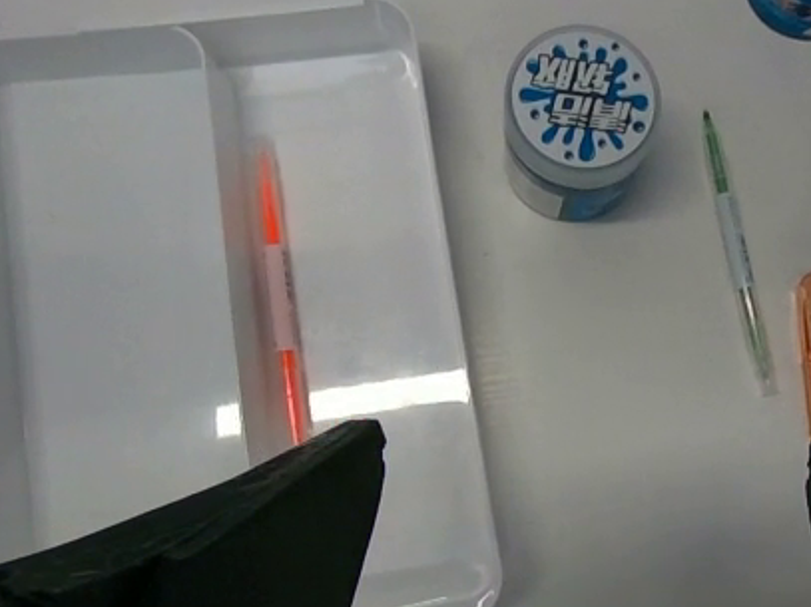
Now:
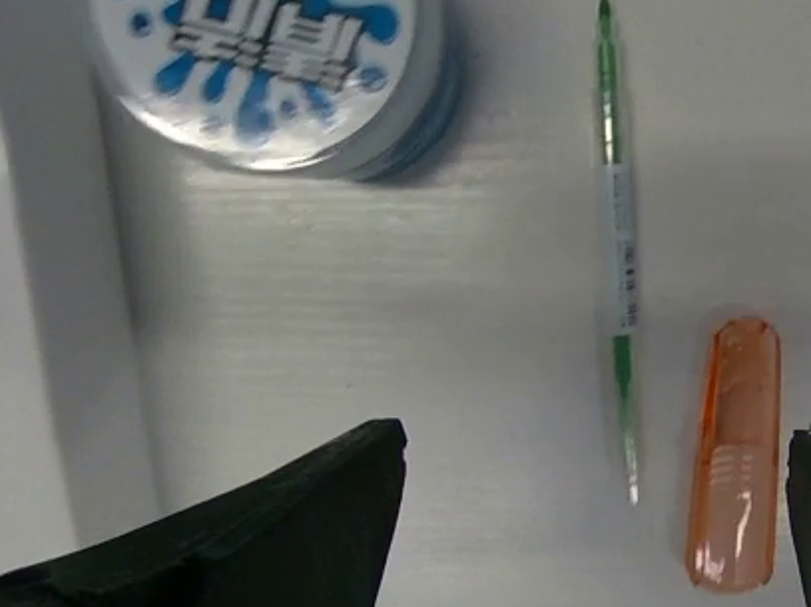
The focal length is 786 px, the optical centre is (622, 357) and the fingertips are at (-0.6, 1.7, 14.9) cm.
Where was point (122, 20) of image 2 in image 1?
[527, 113]
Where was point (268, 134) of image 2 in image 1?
[593, 155]
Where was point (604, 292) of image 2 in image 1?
[732, 264]
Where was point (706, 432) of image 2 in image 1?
[805, 344]
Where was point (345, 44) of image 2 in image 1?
[625, 113]
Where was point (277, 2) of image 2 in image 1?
[593, 98]
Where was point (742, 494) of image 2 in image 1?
out of view
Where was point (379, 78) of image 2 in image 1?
[641, 126]
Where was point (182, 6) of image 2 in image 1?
[552, 105]
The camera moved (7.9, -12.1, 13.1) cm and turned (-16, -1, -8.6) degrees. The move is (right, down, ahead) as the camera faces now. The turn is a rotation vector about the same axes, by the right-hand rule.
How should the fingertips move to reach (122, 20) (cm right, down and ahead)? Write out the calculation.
Match in image 1: (527, 113)
Lens distortion: small
Corrected for the turn = (527, 113) rotated by (16, 1, 8.6) degrees = (589, -170)
Shift in x = 589 - 122 = 467 px
Pixels from centre = 589 - 622 = -33 px
Depth = (focal length * move right - pixels from centre * move ahead) / shift = (786 * 7.9 - (-33) * 13.1) / 467 = (6209.4 - (-432.3)) / 467 = 6641.7 / 467 = 14.2 cm
Right of the camera: about -9.2 cm
Down from the camera: about -6.2 cm
From the fingertips = (right, down, depth) - fingertips = (-9.2, -6.2, 14.2) - (-0.6, 1.7, 14.9) = (-8.6, -7.9, -0.7) cm
Between the fingers? no
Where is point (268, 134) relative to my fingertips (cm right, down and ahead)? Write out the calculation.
Match in image 1: (593, 155)
Lens distortion: small
Corrected for the turn = (593, 155) rotated by (16, 1, 8.6) degrees = (656, -105)
Shift in x = 656 - 268 = 388 px
Pixels from centre = 656 - 622 = 34 px
Depth = (focal length * move right - pixels from centre * move ahead) / shift = (786 * 7.9 - 34 * 13.1) / 388 = (6209.4 - 445.4) / 388 = 5764 / 388 = 14.9 cm
Right of the camera = (x - centre x) * depth / focal length = (268 - 622) * 14.9 / 786 = -6.7 cm
Down from the camera = (y - centre y) * depth / focal length = (134 - 357) * 14.9 / 786 = -4.2 cm
From the fingertips = (right, down, depth) - fingertips = (-6.7, -4.2, 14.9) - (-0.6, 1.7, 14.9) = (-6.1, -5.9, 0.0) cm
Between the fingers? no
